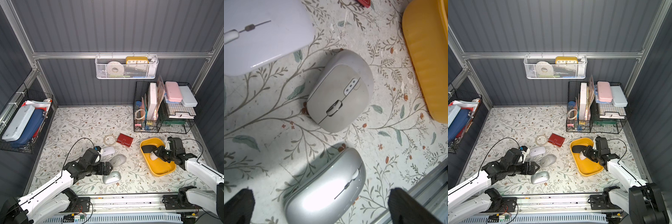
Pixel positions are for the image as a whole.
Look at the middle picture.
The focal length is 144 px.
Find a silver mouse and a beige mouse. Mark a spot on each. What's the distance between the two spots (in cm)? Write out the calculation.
Silver mouse: pixel (327, 210), depth ≈ 15.4 cm
Beige mouse: pixel (341, 92), depth ≈ 15.2 cm
Gap in the image plane ≈ 11.8 cm
Depth gap = 15.4 − 15.2 = 0.2 cm
Total distance = √(gap in the image plane² + depth gap²) = √(11.8² + 0.2²) = 11.8 cm
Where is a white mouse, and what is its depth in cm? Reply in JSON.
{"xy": [252, 30], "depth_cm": 12.3}
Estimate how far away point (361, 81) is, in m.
0.158
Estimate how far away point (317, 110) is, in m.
0.154
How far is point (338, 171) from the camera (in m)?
0.164
